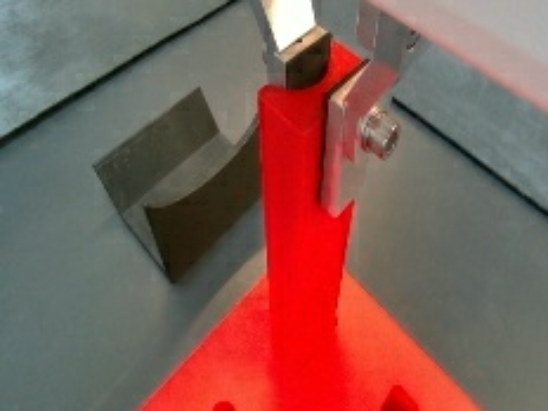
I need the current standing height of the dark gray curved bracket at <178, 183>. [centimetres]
about 7 centimetres

